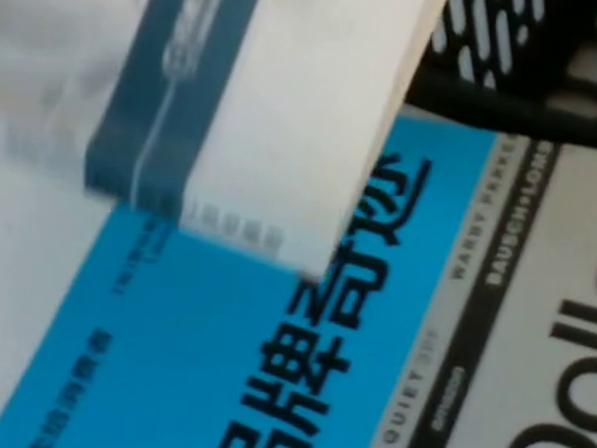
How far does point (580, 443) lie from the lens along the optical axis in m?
0.20

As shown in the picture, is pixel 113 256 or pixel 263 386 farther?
pixel 113 256

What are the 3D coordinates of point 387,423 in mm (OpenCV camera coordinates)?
(20, 45, 219)

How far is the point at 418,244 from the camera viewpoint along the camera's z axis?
9.32 inches

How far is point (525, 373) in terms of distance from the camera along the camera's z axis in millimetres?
210

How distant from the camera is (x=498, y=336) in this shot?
0.22 metres

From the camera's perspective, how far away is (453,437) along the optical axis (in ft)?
0.69

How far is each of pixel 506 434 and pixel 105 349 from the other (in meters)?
0.12

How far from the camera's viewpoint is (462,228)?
0.765ft

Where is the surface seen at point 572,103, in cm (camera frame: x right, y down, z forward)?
(9.9, -4.3, 34.9)

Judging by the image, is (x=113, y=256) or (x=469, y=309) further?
(x=113, y=256)

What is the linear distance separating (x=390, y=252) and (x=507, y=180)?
0.110ft

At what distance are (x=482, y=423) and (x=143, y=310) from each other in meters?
0.10

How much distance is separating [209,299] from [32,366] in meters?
0.06

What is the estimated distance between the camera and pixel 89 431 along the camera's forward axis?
25.5 centimetres

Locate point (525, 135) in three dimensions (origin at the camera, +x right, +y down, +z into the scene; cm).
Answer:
(5.7, -2.2, 24.1)

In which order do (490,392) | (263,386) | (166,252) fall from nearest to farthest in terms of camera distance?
(490,392)
(263,386)
(166,252)

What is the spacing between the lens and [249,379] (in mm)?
240

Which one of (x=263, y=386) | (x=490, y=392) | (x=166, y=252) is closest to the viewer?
(x=490, y=392)

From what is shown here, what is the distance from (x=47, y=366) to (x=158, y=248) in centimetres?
4.5

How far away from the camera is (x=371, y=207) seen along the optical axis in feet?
0.81

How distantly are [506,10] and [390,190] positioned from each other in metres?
0.11

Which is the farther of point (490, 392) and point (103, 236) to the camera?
point (103, 236)
